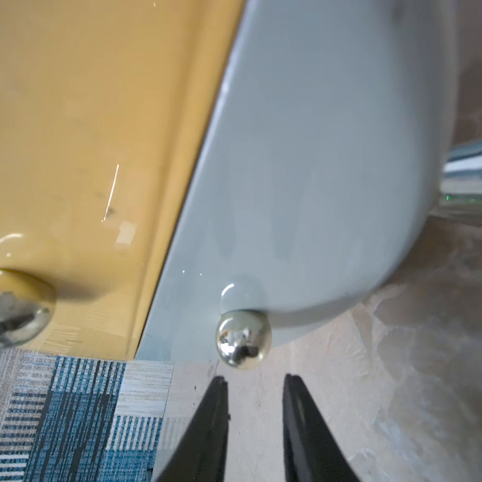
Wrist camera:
Find the left/right offset of the knob near x=6, y=307 relative to the tips of the gripper. Report lengths in centimetres. Round it.
Roughly 6 cm to the left.
In the gripper's camera frame: up or down to point at the knob near x=6, y=307?
Direction: up.
